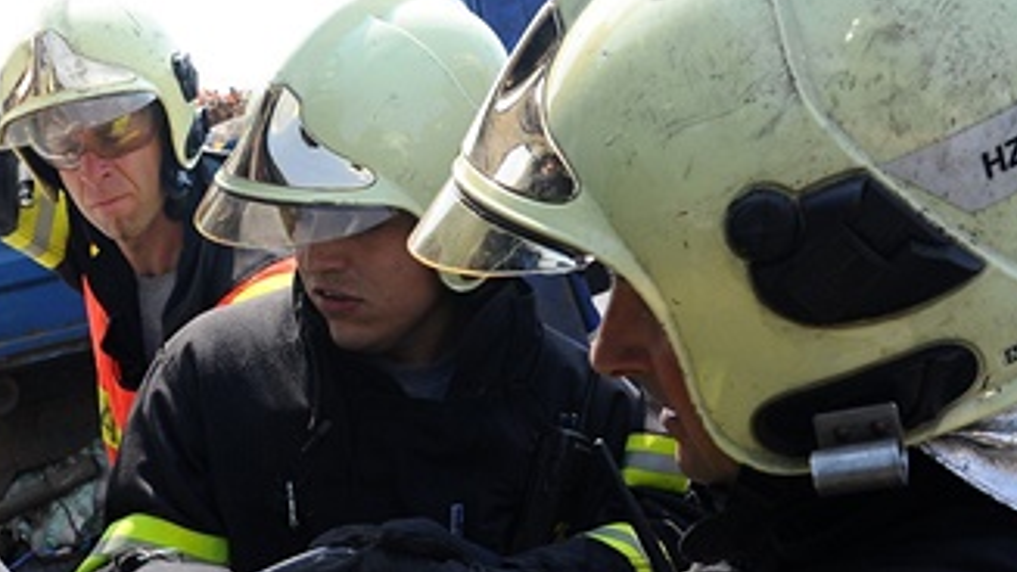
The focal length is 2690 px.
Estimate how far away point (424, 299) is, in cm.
252.3
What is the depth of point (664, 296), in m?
1.753
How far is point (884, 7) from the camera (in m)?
1.686
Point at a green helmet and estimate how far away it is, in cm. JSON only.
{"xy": [356, 119], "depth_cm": 247.3}
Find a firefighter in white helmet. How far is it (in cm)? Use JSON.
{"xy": [94, 212], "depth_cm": 328.9}
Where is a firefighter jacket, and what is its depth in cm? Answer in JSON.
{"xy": [387, 449], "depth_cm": 250.5}
